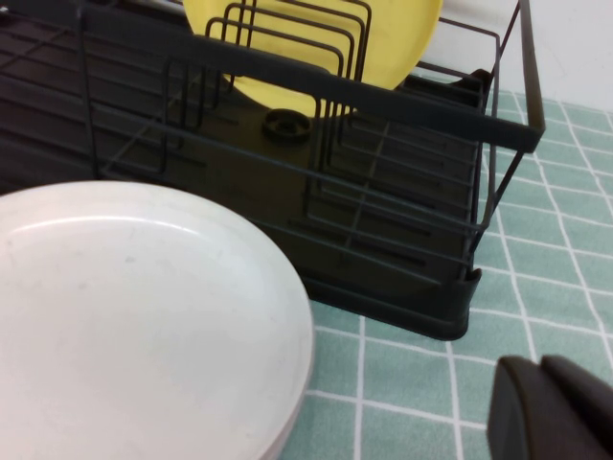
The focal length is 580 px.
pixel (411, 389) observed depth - 27.0 centimeters
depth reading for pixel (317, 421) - 25.1 centimeters
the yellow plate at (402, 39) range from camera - 39.7 centimeters
